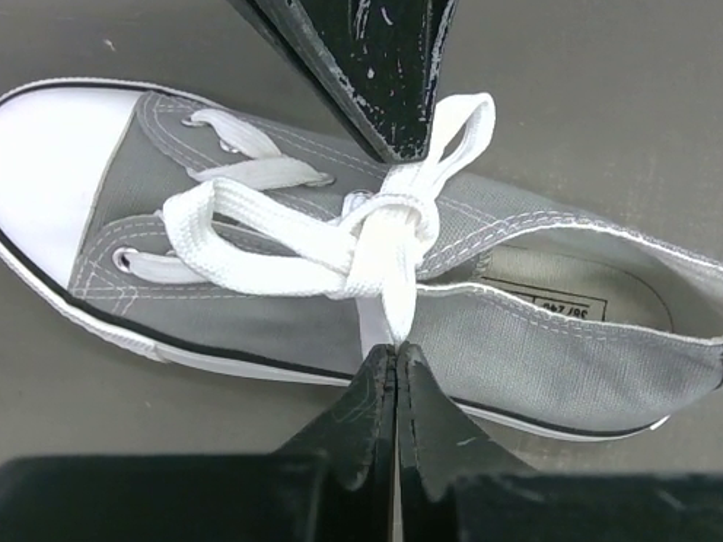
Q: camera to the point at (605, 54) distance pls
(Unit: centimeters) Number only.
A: 23.1
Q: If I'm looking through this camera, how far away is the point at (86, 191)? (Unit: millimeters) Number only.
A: 184
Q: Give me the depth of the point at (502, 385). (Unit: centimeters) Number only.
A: 16.9
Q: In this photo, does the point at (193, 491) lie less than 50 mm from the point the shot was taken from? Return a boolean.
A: true
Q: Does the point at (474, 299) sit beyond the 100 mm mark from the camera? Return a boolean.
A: true
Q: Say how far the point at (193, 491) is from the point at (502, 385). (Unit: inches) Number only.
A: 5.8
